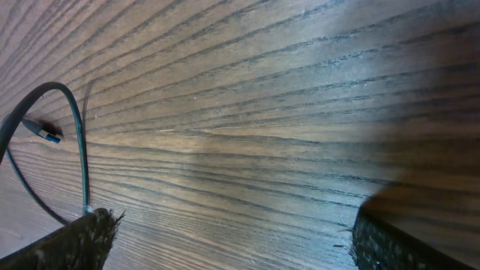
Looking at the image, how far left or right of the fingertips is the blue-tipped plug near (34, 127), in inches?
Roughly 7.1 in to the left for the blue-tipped plug near (34, 127).
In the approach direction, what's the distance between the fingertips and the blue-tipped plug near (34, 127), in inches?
Roughly 4.8 in ahead of the tips.
